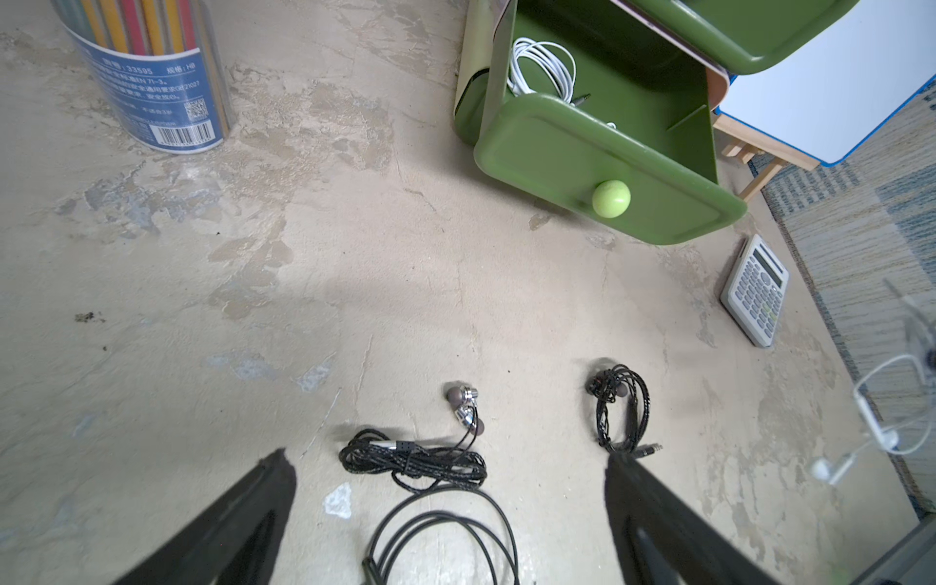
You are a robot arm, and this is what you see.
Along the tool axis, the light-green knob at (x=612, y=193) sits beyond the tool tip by 154 millimetres.
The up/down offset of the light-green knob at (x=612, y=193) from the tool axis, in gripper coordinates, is 41 millimetres up.
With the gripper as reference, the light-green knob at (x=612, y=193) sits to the right.
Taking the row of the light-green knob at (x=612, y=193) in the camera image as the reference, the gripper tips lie below it.
